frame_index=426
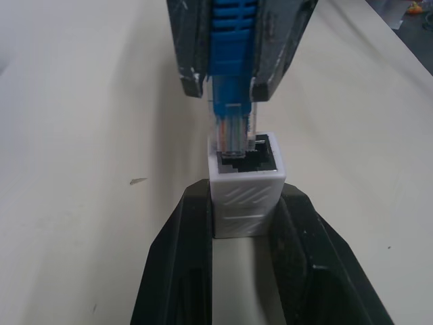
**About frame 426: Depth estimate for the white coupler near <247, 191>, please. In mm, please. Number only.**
74

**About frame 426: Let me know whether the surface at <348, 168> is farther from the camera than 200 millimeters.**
No.

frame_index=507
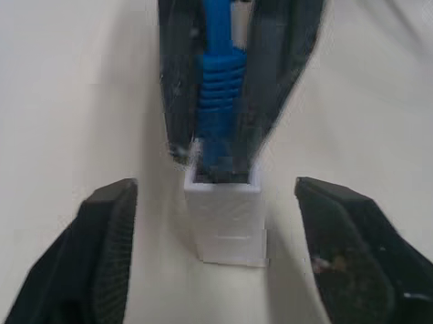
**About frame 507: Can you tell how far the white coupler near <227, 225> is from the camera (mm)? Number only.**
97

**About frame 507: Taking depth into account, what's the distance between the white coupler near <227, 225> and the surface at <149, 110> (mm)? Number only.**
82

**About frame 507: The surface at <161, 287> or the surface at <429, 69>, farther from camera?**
surface at <429, 69>

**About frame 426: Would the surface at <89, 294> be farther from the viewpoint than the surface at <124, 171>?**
No.

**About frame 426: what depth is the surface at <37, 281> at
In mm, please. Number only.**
86

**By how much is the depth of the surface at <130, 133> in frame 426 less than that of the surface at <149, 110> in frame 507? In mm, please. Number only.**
33

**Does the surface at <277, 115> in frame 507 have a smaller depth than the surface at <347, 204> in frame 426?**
Yes.

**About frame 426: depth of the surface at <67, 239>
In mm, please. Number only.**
94

